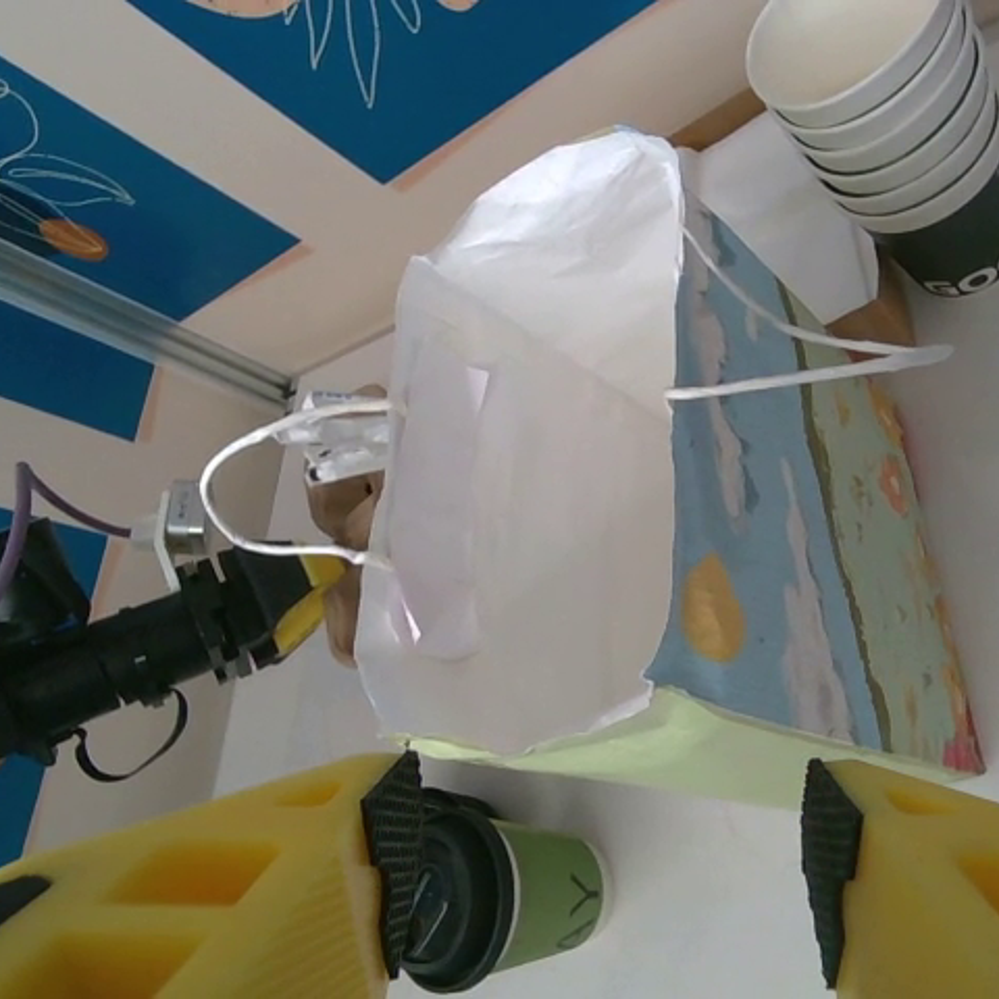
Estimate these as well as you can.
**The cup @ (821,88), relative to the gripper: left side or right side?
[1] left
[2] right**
[2] right

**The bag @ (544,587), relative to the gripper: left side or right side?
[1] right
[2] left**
[2] left

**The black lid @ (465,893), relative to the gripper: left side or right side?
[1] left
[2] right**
[1] left

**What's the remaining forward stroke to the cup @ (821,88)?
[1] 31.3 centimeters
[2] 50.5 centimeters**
[1] 31.3 centimeters

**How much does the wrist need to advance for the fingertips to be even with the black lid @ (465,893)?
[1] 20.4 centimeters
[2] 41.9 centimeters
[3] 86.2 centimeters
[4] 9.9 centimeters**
[1] 20.4 centimeters

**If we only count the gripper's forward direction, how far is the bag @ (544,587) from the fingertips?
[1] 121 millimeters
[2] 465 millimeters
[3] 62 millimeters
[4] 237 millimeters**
[4] 237 millimeters

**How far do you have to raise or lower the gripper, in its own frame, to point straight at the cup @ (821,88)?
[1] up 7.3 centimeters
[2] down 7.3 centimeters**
[1] up 7.3 centimeters

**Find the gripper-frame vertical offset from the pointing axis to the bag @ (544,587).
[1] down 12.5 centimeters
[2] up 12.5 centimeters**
[1] down 12.5 centimeters

